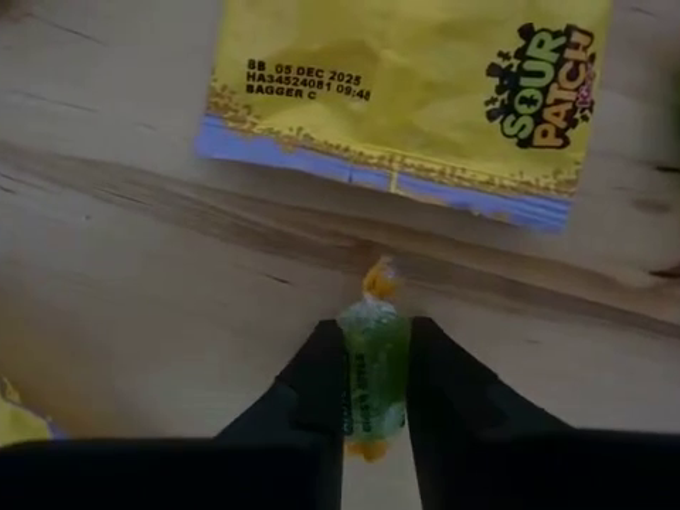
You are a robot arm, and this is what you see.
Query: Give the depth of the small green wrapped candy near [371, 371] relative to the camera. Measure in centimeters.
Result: 9.4
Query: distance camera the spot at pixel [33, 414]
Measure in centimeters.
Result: 9.4
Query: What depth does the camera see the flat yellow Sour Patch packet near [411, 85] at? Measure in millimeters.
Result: 90
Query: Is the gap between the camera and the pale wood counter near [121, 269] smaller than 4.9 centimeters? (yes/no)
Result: No
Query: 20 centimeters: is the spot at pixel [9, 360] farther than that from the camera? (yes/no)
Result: No
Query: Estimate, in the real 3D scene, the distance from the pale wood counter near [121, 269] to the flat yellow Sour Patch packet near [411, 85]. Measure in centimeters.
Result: 7.3
